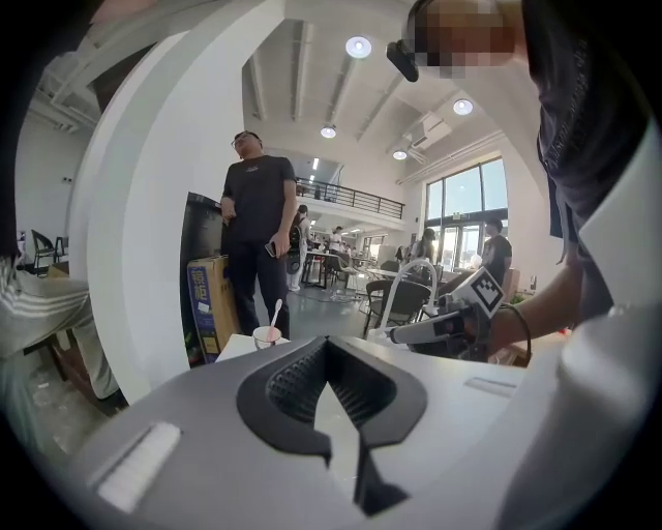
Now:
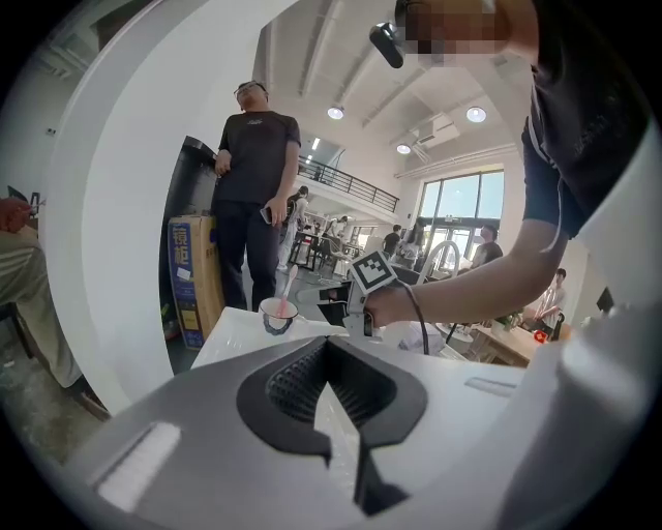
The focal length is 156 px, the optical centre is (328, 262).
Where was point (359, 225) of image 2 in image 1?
[369, 235]
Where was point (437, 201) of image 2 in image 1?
[442, 200]
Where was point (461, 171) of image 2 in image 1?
[460, 166]
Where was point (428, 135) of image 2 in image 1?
[421, 137]
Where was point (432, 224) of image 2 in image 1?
[441, 224]
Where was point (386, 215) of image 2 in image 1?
[394, 223]
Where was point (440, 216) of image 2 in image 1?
[447, 215]
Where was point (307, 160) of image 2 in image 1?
[310, 181]
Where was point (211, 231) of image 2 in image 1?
[224, 269]
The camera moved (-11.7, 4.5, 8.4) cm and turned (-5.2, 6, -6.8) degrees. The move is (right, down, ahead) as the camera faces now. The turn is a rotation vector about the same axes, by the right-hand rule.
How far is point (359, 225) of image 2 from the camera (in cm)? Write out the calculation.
In image 1: (369, 235)
Lens distortion: small
Without the rotation = (369, 235) rotated by (5.2, -6, 6.8) degrees = (356, 225)
Parallax in x = 356 - 359 = -3 px, too small to triangulate
Depth by eye ≈ 665.6 cm
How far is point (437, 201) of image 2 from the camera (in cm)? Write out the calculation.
In image 1: (442, 200)
Lens distortion: too large to triangulate
Depth by eye ≈ 483.3 cm
